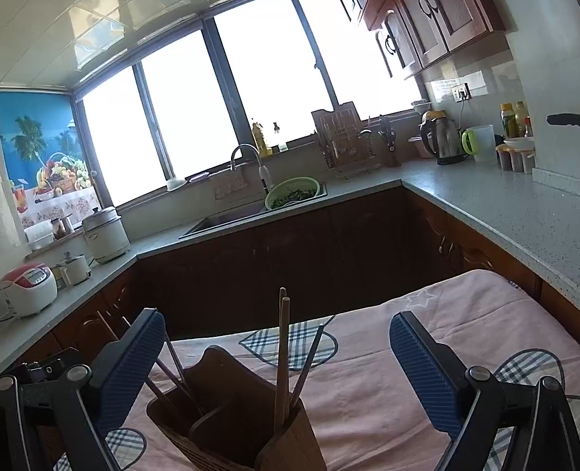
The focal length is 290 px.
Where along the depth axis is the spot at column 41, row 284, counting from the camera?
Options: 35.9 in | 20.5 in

35.9 in

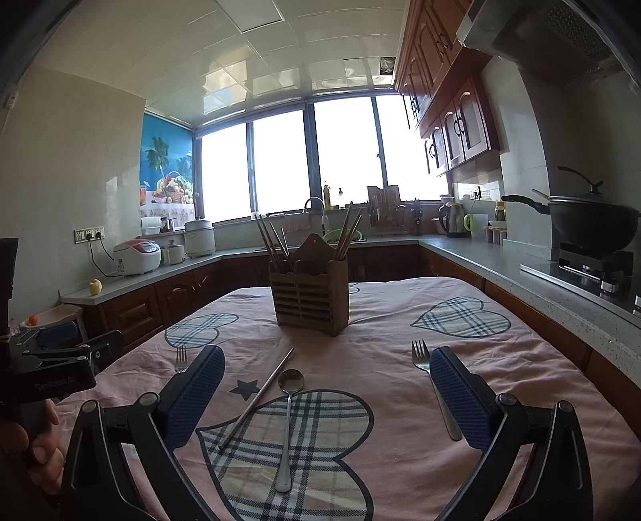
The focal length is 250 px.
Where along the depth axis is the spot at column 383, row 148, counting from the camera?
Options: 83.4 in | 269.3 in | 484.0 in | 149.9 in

83.4 in

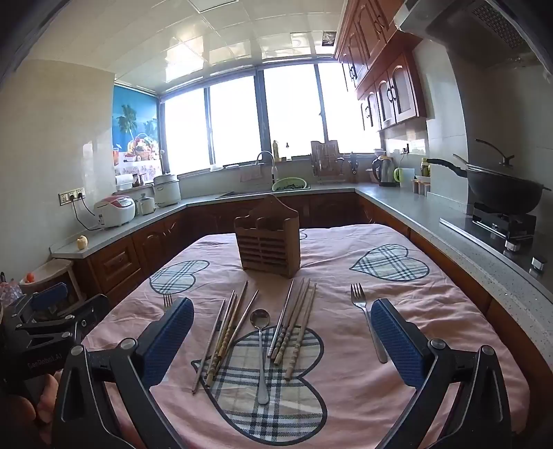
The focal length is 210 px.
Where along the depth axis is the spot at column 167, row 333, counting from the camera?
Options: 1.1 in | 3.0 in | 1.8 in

3.0 in

